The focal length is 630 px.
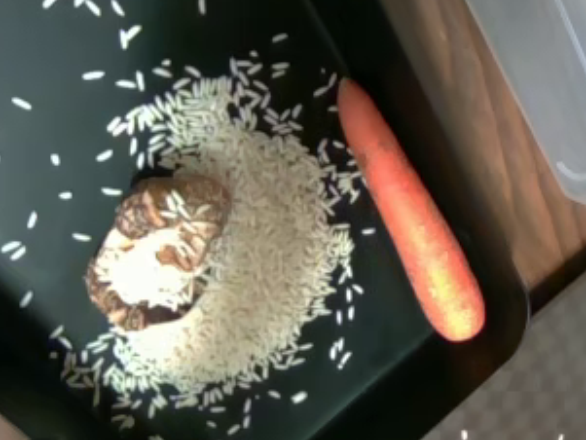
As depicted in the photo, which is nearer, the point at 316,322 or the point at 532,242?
the point at 316,322

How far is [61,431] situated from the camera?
0.253m

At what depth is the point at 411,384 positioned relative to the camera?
12.24 inches

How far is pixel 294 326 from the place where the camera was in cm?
29.0

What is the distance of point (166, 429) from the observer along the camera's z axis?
0.923ft

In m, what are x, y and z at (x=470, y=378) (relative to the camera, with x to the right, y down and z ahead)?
(0.087, 0.078, 0.298)

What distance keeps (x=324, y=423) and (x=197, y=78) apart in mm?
173

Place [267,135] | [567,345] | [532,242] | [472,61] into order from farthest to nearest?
[567,345], [532,242], [472,61], [267,135]

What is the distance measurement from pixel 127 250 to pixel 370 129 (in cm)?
10.7

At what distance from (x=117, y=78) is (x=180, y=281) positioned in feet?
0.253

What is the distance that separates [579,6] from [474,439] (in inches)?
9.51

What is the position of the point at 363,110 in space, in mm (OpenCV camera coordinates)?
(30, -46, 263)

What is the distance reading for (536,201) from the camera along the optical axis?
0.326 meters

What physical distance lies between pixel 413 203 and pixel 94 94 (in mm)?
133

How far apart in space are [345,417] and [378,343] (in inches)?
1.59

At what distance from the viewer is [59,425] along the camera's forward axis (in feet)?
0.833

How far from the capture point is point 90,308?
0.258m

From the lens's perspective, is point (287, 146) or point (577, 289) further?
point (577, 289)

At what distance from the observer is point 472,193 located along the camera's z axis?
0.265 metres

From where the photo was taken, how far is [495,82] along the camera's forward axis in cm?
29.8

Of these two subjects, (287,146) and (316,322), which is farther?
(316,322)

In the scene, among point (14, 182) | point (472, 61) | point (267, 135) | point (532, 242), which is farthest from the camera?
point (532, 242)

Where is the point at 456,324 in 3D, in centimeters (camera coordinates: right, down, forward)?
(7.8, 4.9, 29.2)
